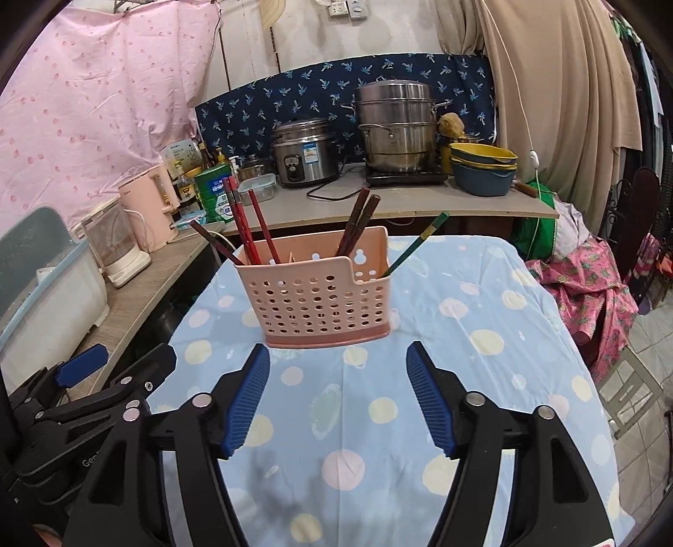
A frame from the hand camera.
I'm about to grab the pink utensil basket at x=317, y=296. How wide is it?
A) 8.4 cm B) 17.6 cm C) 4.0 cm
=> B
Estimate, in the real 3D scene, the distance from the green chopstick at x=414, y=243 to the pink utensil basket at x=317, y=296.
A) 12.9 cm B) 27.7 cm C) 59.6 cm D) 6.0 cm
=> A
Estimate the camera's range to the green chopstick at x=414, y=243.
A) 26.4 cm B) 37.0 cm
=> A
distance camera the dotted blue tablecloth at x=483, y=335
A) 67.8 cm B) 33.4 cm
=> B
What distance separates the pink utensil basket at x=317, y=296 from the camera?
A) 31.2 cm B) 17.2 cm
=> A
